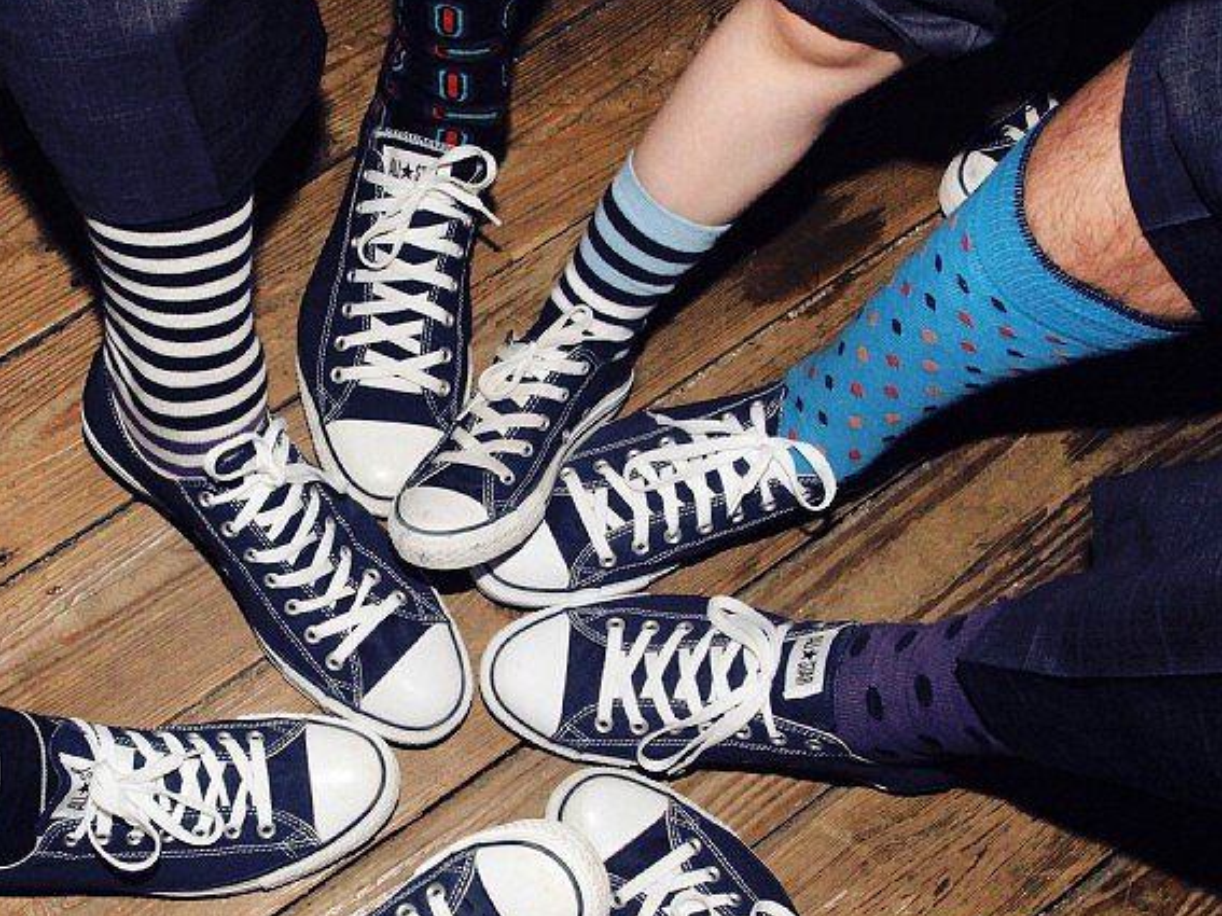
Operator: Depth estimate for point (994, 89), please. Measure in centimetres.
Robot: 122.9cm.
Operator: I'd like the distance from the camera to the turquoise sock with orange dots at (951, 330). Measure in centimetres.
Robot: About 97.0cm from the camera.
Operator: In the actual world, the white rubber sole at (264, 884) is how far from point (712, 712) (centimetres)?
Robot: Approximately 27.5cm.
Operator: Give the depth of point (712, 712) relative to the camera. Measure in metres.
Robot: About 1.077m from the camera.
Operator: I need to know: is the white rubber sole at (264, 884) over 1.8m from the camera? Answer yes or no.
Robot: No
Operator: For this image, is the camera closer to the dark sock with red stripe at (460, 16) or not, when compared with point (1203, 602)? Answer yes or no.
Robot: No
